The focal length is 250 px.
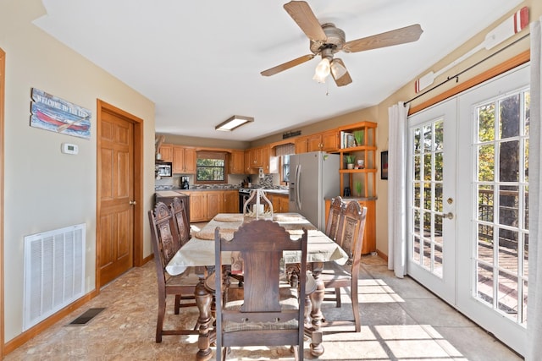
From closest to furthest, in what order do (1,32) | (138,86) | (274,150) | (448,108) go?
(1,32)
(448,108)
(138,86)
(274,150)

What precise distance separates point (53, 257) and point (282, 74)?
2783 millimetres

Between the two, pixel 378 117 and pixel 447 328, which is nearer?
pixel 447 328

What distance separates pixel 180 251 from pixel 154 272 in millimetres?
1974

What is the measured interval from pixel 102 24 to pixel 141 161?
1901 millimetres

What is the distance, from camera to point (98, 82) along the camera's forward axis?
268 cm

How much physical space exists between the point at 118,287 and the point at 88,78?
2.26 meters

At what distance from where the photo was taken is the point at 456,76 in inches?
90.5

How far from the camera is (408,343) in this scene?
1875mm

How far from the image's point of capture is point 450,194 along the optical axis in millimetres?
2406

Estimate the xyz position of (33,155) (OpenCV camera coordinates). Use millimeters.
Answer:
(-1839, -190, 1959)

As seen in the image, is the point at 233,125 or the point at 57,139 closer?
the point at 57,139

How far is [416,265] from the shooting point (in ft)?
9.91

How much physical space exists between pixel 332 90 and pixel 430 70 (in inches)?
44.1

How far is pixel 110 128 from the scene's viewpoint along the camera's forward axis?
3053 mm

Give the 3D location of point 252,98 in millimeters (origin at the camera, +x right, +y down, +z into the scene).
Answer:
(-267, -1205, 3713)

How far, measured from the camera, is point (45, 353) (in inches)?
69.4

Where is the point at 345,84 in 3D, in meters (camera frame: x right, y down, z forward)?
(0.67, -0.87, 2.29)

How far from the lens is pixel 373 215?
4.06 meters

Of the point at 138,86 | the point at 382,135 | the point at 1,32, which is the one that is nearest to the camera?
the point at 1,32

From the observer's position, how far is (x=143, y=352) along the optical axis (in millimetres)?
1774

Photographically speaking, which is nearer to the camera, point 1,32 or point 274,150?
point 1,32

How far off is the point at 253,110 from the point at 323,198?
1.93 m
